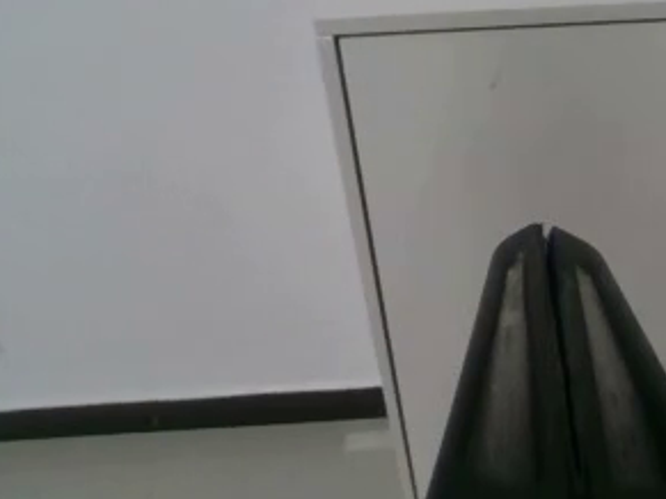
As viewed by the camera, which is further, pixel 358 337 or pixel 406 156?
pixel 358 337

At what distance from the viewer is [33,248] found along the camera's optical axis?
0.940m

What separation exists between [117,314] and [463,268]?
0.604 m

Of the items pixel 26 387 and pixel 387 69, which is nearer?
pixel 387 69

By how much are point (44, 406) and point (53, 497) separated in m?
0.127

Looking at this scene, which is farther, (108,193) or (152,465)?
(152,465)

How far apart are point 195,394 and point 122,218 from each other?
1.066ft

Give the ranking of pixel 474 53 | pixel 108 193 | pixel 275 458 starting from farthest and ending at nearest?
pixel 275 458
pixel 108 193
pixel 474 53

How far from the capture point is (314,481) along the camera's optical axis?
107.2cm

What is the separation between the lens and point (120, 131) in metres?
0.821

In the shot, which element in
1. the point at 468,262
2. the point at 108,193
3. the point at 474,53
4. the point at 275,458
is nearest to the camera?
the point at 474,53

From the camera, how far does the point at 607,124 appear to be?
0.436 meters

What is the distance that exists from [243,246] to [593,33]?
578 mm

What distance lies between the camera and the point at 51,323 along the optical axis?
1.031 metres

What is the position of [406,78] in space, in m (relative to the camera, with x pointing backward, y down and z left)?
(-0.423, -0.094, -0.042)

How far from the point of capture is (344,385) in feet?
3.564

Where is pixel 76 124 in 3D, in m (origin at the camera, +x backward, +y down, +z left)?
(-0.820, -0.122, 0.246)

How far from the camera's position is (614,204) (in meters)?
0.478

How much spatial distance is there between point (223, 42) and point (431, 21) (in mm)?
377

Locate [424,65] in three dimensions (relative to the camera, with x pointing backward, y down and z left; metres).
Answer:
(-0.416, -0.101, -0.051)

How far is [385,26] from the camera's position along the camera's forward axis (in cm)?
40.3

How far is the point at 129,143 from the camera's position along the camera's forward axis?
829 mm

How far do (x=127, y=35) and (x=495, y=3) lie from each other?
0.446 m
